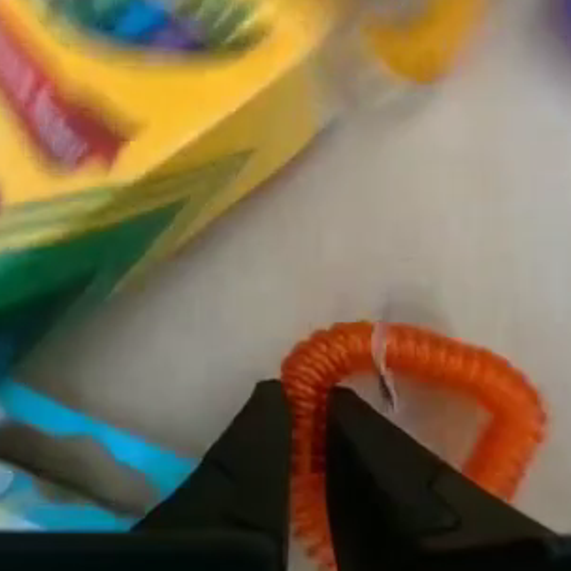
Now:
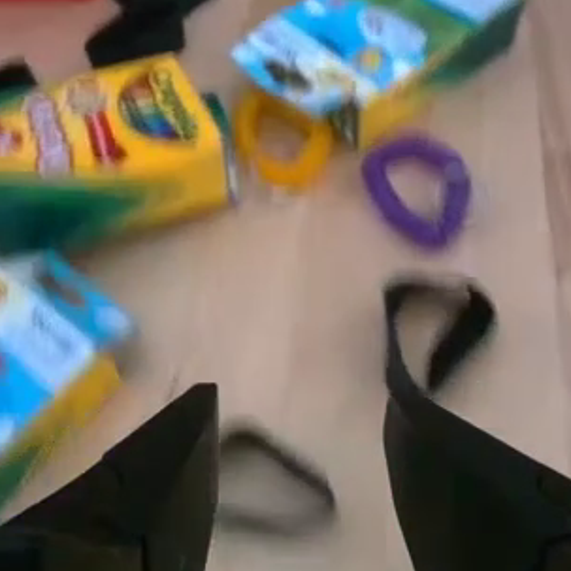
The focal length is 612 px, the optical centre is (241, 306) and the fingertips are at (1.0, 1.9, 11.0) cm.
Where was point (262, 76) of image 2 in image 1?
out of view
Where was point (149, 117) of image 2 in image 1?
[125, 12]
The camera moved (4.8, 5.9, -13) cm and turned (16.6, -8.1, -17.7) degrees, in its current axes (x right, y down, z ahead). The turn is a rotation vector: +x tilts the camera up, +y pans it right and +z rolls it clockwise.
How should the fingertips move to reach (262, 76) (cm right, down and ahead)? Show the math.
In image 1: out of view, so can't triangulate
Depth by eye ≈ 25.3 cm
Right of the camera = (x - centre x) × depth / focal length = (262 - 241) × 25.3 / 612 = 0.9 cm
Down from the camera = (y - centre y) × depth / focal length = (76 - 306) × 25.3 / 612 = -9.5 cm
From the fingertips = (right, down, depth) - fingertips = (0.9, -9.5, 25.3) - (1.0, 1.9, 11.0) = (-0.1, -11.4, 14.3) cm
Is that point where the fingertips would close? no
